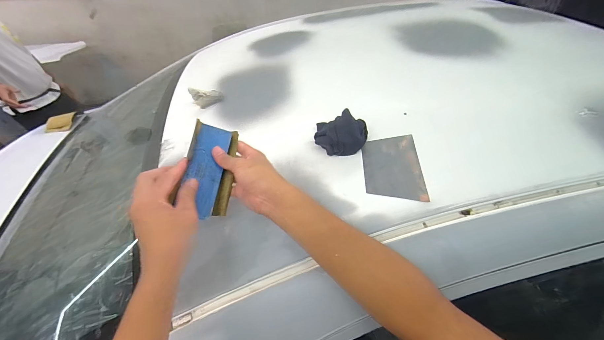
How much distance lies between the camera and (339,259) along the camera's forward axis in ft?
1.06

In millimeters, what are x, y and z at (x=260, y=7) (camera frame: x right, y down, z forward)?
(-380, -1482, 2359)

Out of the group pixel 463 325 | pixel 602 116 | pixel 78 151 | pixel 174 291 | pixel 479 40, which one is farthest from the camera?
pixel 78 151

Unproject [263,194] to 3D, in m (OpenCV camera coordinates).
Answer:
(-0.052, 0.034, 0.349)

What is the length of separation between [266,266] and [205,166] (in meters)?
0.18

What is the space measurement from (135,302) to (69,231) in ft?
1.63

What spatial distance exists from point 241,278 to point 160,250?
0.15 meters

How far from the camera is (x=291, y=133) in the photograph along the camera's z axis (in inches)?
21.73

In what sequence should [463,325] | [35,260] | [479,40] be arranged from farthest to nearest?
[479,40] → [35,260] → [463,325]

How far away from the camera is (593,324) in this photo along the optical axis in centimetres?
53.5

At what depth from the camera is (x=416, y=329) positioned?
28.2 centimetres

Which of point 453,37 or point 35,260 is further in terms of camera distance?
point 453,37

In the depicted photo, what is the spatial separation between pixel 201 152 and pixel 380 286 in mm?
309

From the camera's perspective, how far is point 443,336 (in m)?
0.27

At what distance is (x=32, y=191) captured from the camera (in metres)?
0.93

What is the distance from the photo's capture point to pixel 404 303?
29.2 cm

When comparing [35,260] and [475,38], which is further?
[475,38]

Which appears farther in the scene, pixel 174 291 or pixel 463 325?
pixel 174 291

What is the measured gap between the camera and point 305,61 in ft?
2.48

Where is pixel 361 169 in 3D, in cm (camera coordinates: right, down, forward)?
(10.7, -0.1, 46.6)

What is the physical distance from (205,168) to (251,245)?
0.14 metres

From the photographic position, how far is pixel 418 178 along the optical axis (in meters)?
0.44

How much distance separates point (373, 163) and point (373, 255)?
7.71 inches
